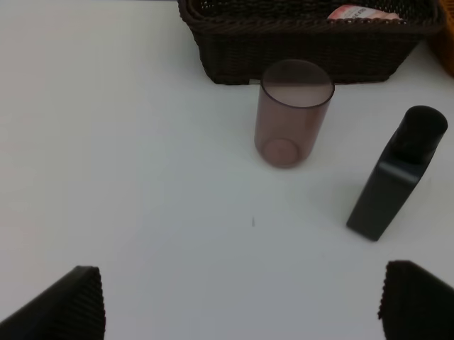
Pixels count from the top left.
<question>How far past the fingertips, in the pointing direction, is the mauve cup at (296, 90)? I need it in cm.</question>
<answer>I'd say 30.3 cm.</answer>
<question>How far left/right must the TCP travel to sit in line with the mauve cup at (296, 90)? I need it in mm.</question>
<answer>I'd say 61 mm right.</answer>
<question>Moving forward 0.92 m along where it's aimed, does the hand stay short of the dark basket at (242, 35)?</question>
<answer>no</answer>
